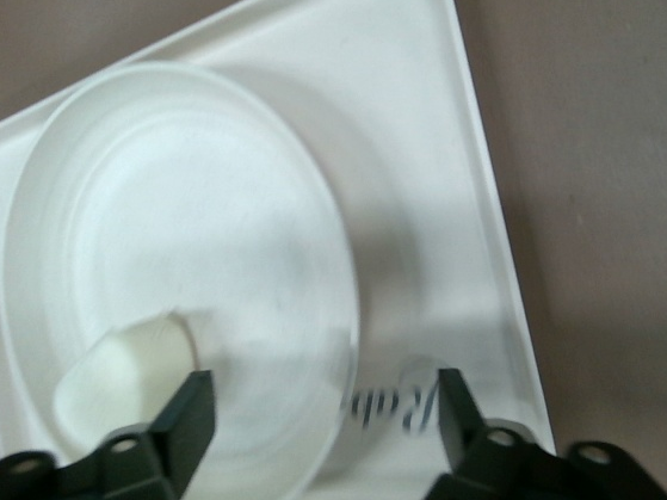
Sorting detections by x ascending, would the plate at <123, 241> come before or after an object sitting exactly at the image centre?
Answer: Before.
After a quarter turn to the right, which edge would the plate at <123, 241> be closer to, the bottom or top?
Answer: Top.
